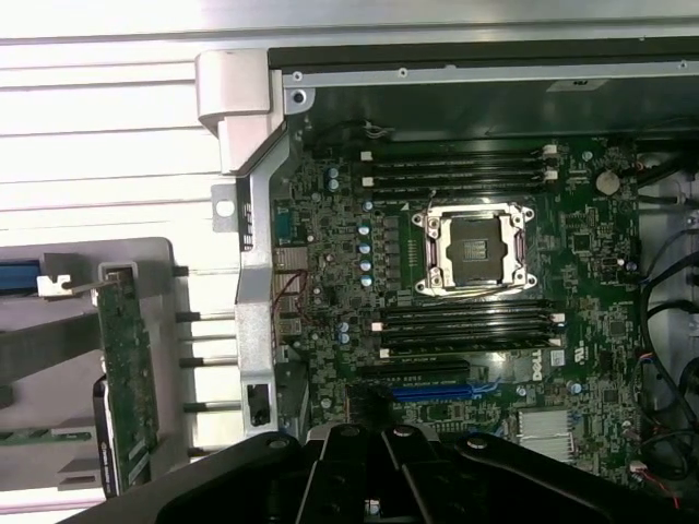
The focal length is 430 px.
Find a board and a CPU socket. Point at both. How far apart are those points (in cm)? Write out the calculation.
Board: pixel (571, 384), depth ≈ 36.1 cm
CPU socket: pixel (474, 242), depth ≈ 35.2 cm
Offset in the image plane ≈ 14.7 cm
Depth offset = 36.1 − 35.2 = 0.9 cm
Total distance = √(offset in the image plane² + depth offset²) = √(14.7² + 0.9²) = 14.7 cm
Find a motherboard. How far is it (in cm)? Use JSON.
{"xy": [457, 277], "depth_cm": 35.2}
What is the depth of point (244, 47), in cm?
36.1
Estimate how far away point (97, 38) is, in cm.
35.9
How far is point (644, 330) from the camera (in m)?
0.36
